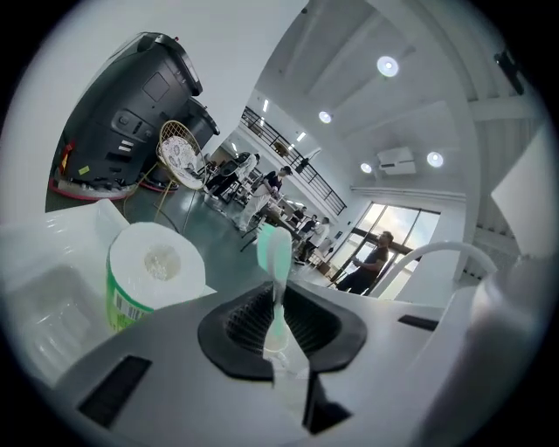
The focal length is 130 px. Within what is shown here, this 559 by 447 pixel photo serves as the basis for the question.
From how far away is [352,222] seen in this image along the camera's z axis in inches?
234.52

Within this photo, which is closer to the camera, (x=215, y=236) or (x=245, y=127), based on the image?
(x=215, y=236)

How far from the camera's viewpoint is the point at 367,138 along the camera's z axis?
430.8 cm

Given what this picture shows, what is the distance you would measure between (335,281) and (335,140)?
6.47m

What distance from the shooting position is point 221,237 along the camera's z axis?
1.70 meters

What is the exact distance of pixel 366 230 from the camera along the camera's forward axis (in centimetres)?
528.0

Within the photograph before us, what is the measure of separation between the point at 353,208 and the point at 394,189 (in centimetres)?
232.3

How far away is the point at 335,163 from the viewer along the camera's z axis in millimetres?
6442

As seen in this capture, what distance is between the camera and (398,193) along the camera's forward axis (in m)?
4.21

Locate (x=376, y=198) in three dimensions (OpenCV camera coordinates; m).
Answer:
(4.846, -1.015, 5.502)

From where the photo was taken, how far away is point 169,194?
1471mm

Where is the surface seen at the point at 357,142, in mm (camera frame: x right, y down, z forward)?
(3547, -3402, 4821)

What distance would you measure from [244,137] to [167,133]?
5231 mm

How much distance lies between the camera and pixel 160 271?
0.248ft

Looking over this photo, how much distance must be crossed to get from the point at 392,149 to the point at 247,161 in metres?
4.84

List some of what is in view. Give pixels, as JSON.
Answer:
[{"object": "white roll", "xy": [148, 271]}, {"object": "toothbrush", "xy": [277, 262]}]

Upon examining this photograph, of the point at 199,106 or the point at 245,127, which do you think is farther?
the point at 245,127

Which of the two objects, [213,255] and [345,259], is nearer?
[213,255]
